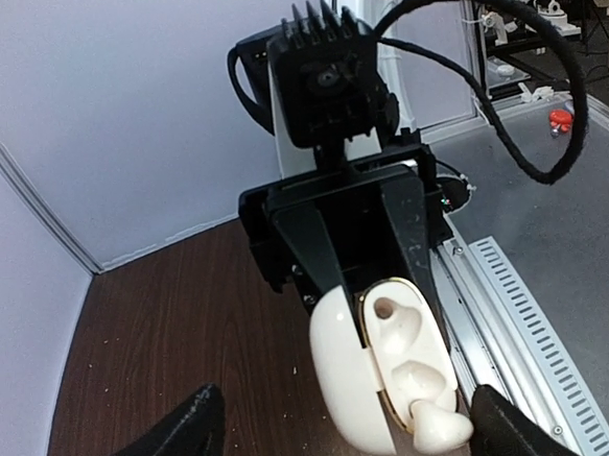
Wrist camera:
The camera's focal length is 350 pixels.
> Are my fingertips within 7 cm of the white earbud @ (442,430)?
yes
